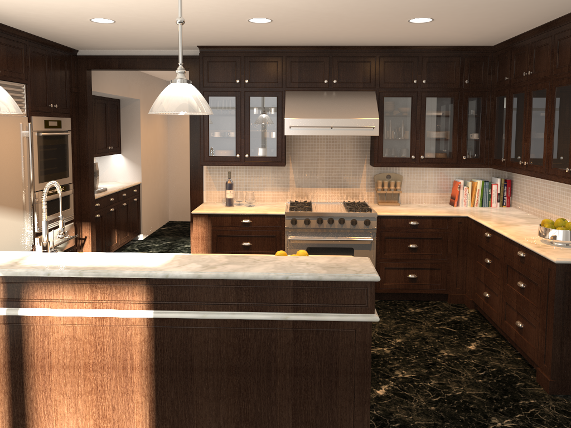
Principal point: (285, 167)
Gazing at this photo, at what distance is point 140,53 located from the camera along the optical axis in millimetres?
5450

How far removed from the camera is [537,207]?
4.72 meters

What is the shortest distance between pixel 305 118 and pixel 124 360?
307cm

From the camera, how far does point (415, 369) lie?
3.57m

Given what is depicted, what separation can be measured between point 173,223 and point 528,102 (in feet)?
21.3

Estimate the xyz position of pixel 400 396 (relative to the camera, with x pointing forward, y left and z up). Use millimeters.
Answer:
(3210, -751, -1494)

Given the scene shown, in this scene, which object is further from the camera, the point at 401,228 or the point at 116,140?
the point at 116,140

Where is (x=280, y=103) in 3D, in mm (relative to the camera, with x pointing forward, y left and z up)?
(5144, 55, 670)

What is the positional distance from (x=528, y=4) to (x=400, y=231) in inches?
94.3

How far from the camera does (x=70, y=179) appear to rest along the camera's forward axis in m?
5.32

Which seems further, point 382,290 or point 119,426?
point 382,290

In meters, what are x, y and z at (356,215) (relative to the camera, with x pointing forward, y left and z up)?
(4.83, -0.69, -0.48)

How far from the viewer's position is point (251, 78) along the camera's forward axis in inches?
202

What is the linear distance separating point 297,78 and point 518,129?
2.18 m

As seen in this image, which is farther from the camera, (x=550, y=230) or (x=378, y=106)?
(x=378, y=106)

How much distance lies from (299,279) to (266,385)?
0.53m

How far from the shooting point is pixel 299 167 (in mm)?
5490

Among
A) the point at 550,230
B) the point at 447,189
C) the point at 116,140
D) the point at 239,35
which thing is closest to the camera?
the point at 550,230

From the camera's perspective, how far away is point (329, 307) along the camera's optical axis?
2.22m

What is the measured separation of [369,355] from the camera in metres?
2.23

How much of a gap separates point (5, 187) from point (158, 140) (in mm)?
4364

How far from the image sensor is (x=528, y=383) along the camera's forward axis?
3389 millimetres

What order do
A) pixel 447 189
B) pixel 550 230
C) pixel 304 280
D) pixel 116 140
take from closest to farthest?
pixel 304 280 → pixel 550 230 → pixel 447 189 → pixel 116 140
